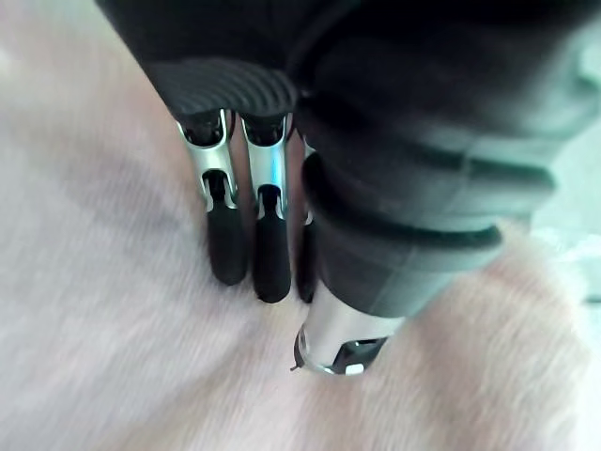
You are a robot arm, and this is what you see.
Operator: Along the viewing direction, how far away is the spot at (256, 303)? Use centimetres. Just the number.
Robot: 14.6
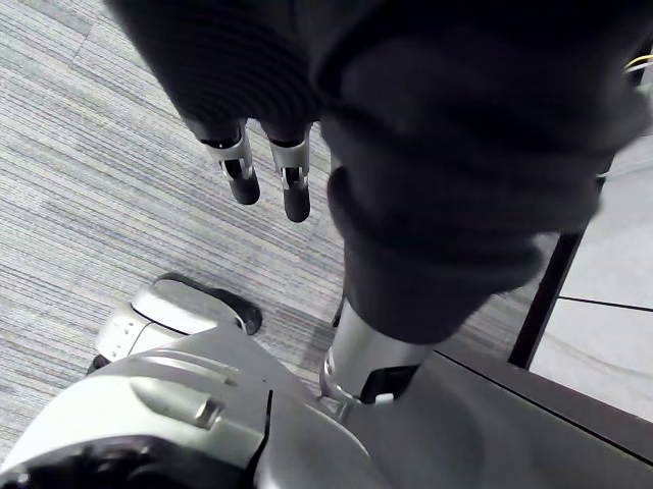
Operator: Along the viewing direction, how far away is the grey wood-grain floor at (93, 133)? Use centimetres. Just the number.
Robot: 52.1
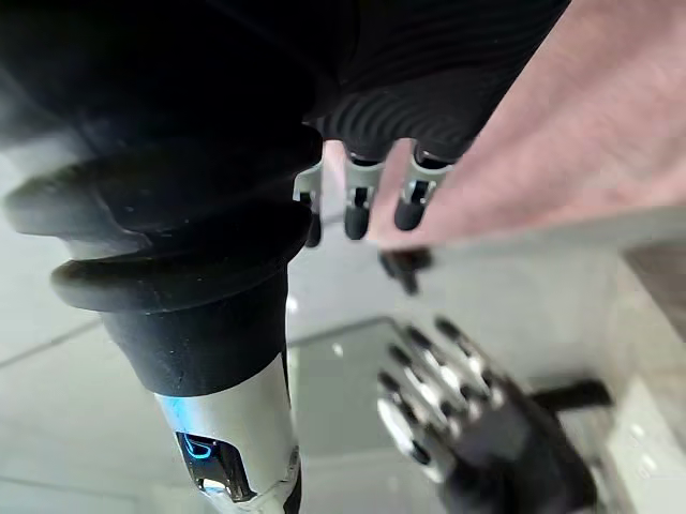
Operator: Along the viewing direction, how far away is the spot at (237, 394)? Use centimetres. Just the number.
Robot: 7.6
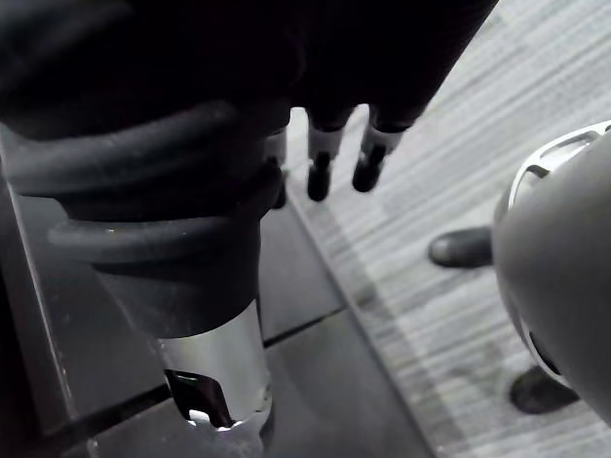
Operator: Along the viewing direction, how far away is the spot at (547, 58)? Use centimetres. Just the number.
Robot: 54.9
